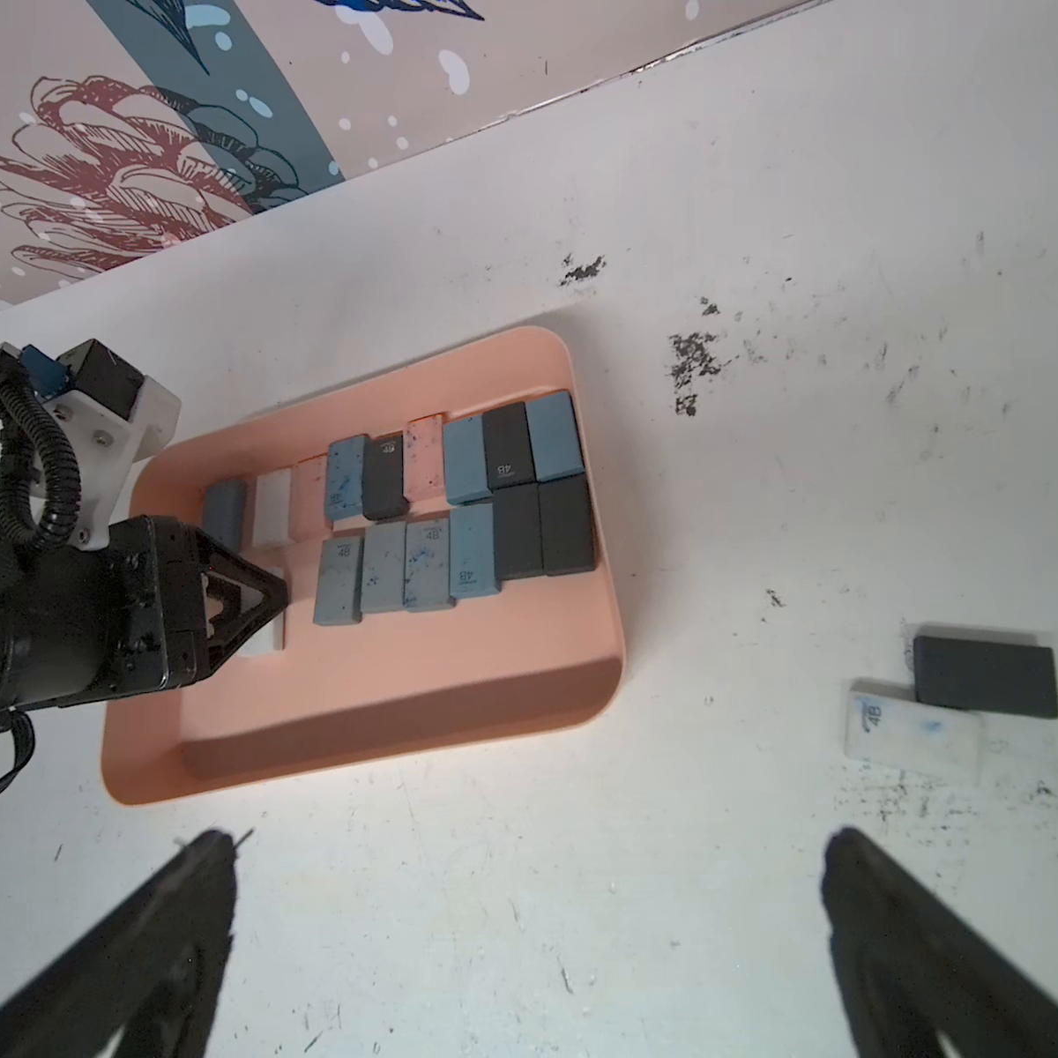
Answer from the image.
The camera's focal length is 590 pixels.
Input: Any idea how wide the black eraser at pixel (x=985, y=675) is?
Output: Approx. 2.7cm
